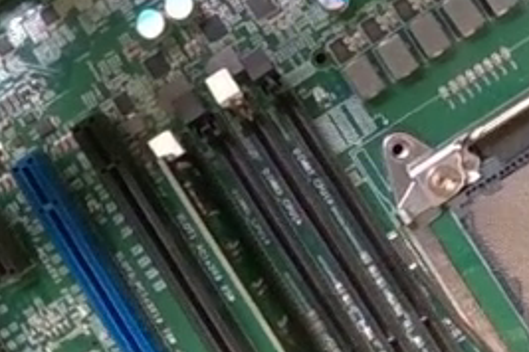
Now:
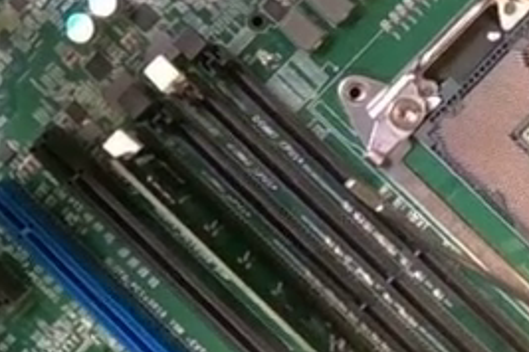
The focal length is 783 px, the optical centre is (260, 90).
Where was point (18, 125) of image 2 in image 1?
[65, 103]
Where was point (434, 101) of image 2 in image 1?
[474, 176]
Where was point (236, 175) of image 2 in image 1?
[266, 201]
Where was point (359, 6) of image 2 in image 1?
[422, 68]
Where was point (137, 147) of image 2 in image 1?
[180, 151]
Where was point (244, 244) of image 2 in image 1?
[257, 270]
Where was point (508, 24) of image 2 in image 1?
out of view
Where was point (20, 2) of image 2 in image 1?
out of view
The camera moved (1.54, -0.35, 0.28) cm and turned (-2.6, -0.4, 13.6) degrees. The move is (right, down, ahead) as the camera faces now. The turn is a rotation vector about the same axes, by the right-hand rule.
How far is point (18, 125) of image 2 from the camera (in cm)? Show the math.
Same point in image 1: (65, 103)
Lens distortion: small
With the camera's turn undone = (65, 103) rotated by (2.6, 0.4, -13.6) degrees = (75, 113)
Disparity in x = 75 - 18 = 57 px
Pixels from centre = 75 - 260 = -185 px
Depth = (focal length * move right - pixels from centre * move ahead) / disparity = (783 * 1.54 - (-185) * 0.28) / 57 = (1205.82 - (-51.8)) / 57 = 1257.62 / 57 = 22.1 cm
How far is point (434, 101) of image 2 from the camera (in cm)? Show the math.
Same point in image 1: (474, 176)
Lens distortion: small
With the camera's turn undone = (474, 176) rotated by (2.6, 0.4, -13.6) degrees = (489, 87)
Disparity in x = 489 - 434 = 55 px
Pixels from centre = 489 - 260 = 229 px
Depth = (focal length * move right - pixels from centre * move ahead) / disparity = (783 * 1.54 - 229 * 0.28) / 55 = (1205.82 - 64.12) / 55 = 1141.7 / 55 = 20.8 cm
